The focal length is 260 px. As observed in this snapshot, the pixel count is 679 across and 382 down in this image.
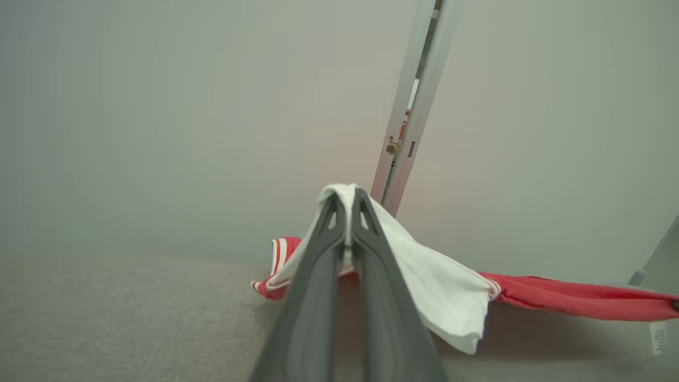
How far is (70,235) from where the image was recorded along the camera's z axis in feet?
1.72

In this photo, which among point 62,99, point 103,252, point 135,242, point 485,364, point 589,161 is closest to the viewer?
point 485,364

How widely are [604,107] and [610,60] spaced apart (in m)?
0.11

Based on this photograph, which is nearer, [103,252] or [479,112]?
[103,252]

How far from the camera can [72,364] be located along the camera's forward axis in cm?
15.3

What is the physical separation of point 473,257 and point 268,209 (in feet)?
1.82

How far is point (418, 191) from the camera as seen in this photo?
1.974 ft

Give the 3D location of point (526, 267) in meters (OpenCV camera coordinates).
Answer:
(0.546, 0.253, 0.736)

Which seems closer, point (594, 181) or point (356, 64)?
point (356, 64)

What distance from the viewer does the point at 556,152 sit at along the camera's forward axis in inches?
24.15

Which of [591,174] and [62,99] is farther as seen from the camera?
[591,174]

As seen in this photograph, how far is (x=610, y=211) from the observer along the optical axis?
2.322 feet

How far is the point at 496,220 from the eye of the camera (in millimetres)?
661

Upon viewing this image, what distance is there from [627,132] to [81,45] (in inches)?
47.56

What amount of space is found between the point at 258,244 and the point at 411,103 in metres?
0.46

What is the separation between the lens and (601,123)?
606 millimetres

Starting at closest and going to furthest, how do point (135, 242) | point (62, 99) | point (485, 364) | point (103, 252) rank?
point (485, 364) < point (103, 252) < point (62, 99) < point (135, 242)

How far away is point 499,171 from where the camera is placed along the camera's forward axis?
0.61 metres

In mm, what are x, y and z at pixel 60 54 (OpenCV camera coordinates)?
(-482, -218, 412)

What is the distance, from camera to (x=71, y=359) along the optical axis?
0.509 ft

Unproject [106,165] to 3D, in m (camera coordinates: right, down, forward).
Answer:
(-0.458, -0.031, 0.488)

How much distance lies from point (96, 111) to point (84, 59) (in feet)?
0.29

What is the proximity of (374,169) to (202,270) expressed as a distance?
0.39m
